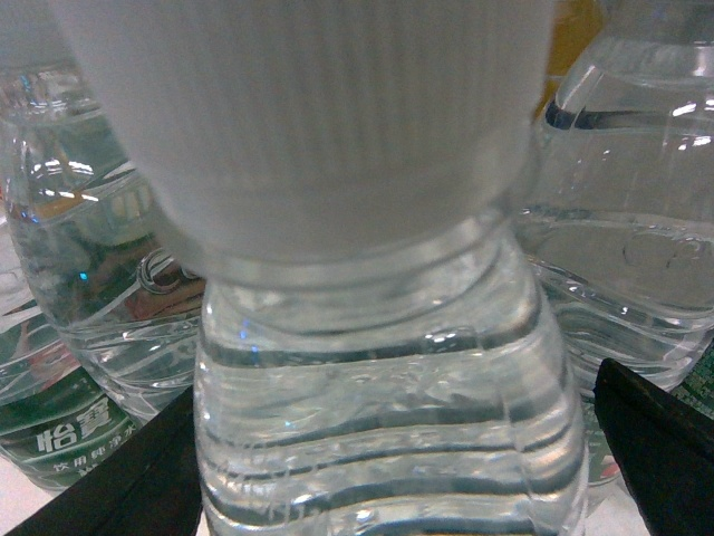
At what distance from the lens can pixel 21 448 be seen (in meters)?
0.15

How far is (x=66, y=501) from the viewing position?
65mm

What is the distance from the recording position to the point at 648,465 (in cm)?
8.2

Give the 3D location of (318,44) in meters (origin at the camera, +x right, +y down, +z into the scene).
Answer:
(-0.021, -0.109, 0.206)

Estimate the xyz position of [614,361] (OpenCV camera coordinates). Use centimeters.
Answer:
(5.5, 1.9, 9.7)

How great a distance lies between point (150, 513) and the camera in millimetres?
71

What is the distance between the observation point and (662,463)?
0.257 ft

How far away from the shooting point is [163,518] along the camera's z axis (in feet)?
0.24

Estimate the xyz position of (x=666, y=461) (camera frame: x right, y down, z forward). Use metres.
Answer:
(0.053, 0.033, 0.078)

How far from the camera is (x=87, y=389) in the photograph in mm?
145

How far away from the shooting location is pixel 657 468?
7.9 centimetres

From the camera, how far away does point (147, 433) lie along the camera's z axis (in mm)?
79
